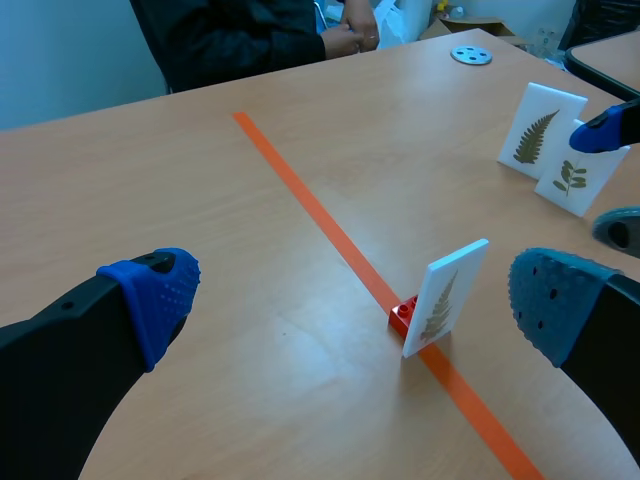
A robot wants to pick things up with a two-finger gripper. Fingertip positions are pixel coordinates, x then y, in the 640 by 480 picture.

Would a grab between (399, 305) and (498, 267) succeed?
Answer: Yes

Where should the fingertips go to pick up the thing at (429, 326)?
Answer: [[422, 260], [479, 302]]

